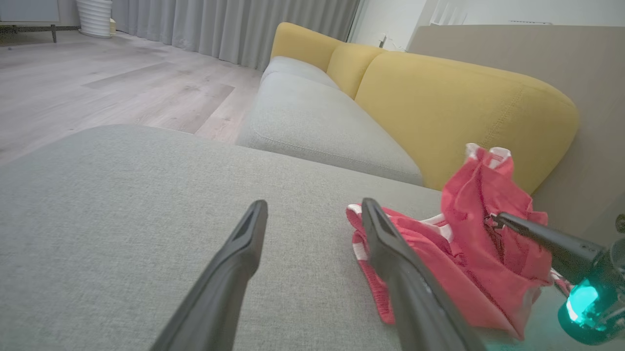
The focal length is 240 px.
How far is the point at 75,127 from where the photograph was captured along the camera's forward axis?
3.063ft

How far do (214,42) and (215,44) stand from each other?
0.025 metres

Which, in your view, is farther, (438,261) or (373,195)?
(373,195)

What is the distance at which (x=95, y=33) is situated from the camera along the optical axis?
7.683ft

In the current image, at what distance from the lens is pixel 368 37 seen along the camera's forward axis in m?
2.476

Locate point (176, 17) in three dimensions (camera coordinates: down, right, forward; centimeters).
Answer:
(-217.0, -174.6, 295.2)

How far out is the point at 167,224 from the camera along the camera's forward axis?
0.746ft

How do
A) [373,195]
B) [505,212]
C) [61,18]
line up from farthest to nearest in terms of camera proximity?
[61,18], [373,195], [505,212]

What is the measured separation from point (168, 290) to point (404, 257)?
182 millimetres

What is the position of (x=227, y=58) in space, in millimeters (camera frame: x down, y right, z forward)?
(-1774, -1177, 3255)

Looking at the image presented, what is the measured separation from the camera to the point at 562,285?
1.051 feet

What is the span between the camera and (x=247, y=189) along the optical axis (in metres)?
0.308

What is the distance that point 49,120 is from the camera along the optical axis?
0.920m

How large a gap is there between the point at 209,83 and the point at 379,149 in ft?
6.249

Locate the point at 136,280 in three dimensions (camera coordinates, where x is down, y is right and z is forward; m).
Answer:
(0.072, -0.135, 0.178)

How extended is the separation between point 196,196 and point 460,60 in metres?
1.418

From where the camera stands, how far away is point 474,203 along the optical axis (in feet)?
0.808

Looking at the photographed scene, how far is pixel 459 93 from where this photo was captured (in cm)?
72.2

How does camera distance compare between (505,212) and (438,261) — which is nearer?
(438,261)

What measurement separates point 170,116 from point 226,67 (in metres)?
2.015

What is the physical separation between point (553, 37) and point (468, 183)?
972 mm

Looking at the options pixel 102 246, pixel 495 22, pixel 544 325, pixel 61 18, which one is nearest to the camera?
pixel 102 246
